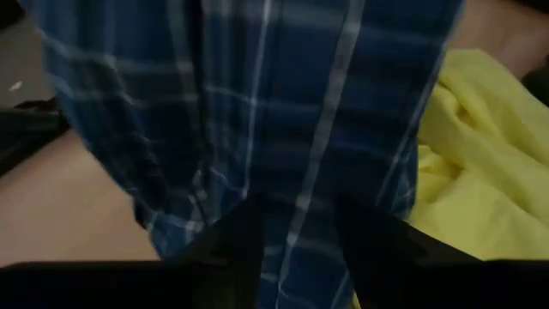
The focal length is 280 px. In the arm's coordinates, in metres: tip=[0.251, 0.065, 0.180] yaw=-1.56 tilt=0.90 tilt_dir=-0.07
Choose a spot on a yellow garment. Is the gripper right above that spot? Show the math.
Yellow garment: at (481, 209)
Going straight down, the gripper lands at: (269, 277)
Gap right in the image ≈ 0.173 m
Gap up in the image ≈ 0.042 m
Image right, in the arm's axes = (cos(yaw), sin(yaw)) = (cos(-1.56), sin(-1.56)) = (0.011, -1.000)
Image up, in the arm's axes = (-sin(yaw), cos(yaw)) = (1.000, 0.011)
Move = gap right × image right + gap up × image up = 0.173 × (0.011, -1.000) + 0.042 × (1.000, 0.011) = (0.044, -0.173) m
Goal = tip + move = (0.251, 0.065) + (0.044, -0.173) = (0.295, -0.108) m
Length of the move = √(0.044² + (-0.173)²) = 0.179 m
Lined up (within 0.02 m)? 0.179 ≥ 0.02, so no
